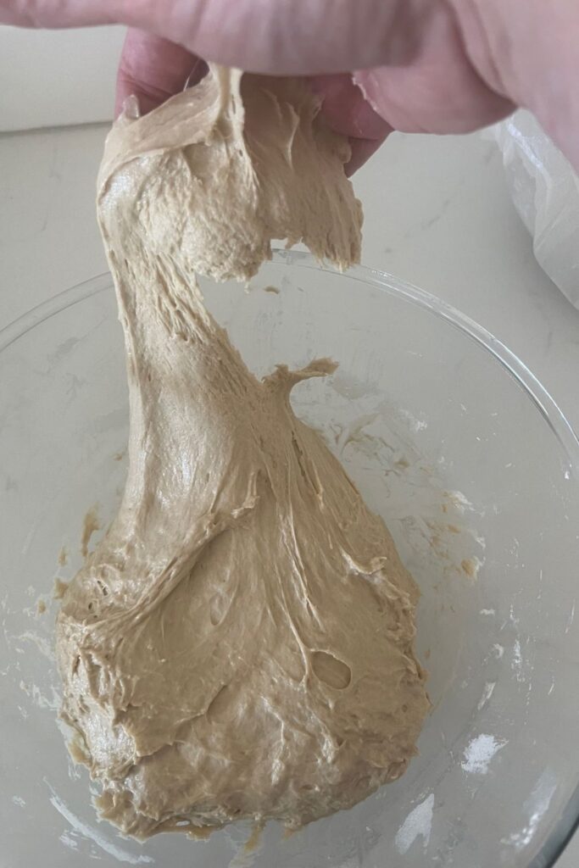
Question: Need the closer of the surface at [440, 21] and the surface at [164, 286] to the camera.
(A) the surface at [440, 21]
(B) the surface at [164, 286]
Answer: (A) the surface at [440, 21]

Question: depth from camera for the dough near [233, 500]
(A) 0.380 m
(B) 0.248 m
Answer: (A) 0.380 m

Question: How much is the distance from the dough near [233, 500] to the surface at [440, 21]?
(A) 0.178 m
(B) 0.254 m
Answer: (A) 0.178 m

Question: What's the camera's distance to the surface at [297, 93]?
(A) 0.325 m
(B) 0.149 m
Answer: (A) 0.325 m

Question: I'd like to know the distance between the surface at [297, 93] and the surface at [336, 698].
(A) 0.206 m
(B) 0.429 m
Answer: (A) 0.206 m

